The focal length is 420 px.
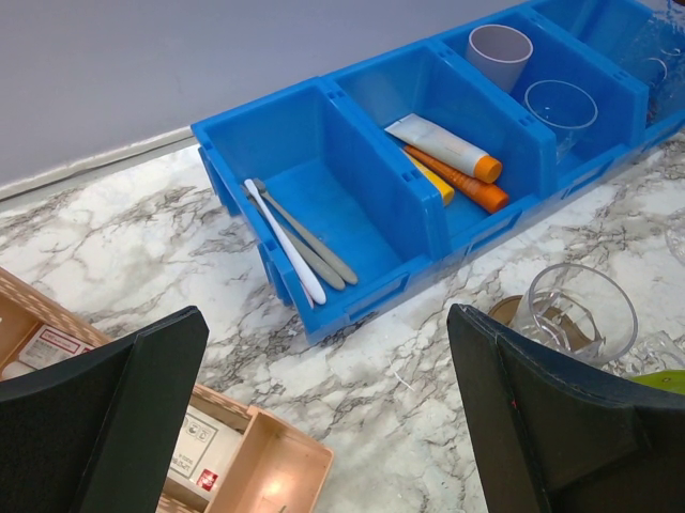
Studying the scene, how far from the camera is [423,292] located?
457 mm

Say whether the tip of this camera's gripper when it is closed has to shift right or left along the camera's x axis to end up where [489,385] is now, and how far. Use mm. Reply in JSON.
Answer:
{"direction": "right", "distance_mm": 45}

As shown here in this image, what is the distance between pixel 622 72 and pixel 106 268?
63.3cm

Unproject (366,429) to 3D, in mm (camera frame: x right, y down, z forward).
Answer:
(18, 154, 385)

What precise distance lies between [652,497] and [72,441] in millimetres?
95

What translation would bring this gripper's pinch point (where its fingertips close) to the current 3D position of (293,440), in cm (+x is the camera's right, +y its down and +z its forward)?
(-4.0, 14.0, 22.2)

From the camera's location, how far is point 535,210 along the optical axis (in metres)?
0.47

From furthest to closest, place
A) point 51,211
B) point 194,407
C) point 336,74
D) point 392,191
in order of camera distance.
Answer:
point 51,211 > point 336,74 > point 392,191 > point 194,407

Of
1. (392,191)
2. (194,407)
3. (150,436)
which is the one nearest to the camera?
(150,436)

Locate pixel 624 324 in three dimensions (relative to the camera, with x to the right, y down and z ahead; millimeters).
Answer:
(221, 49, 330)

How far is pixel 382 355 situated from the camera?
42.1 cm

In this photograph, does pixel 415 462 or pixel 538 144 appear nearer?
pixel 415 462

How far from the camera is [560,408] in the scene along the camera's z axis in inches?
2.96

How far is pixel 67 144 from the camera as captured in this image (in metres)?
0.52

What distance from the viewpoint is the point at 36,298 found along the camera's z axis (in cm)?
30.8

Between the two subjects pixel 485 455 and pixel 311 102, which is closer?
pixel 485 455

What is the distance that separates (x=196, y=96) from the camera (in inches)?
21.88

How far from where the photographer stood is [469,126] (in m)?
0.50

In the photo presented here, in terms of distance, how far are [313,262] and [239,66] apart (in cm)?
29.5

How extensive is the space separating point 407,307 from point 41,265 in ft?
1.34

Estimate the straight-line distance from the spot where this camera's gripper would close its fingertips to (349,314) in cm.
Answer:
25.2

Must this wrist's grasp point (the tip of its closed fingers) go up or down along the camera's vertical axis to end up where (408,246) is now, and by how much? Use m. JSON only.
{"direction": "up", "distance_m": 0.035}

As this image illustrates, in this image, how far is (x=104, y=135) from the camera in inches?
21.01

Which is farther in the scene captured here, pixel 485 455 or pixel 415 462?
pixel 415 462

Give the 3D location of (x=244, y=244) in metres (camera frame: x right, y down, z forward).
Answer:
(-0.117, -0.021, 0.483)

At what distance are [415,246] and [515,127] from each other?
168mm

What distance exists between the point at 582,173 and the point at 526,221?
80mm
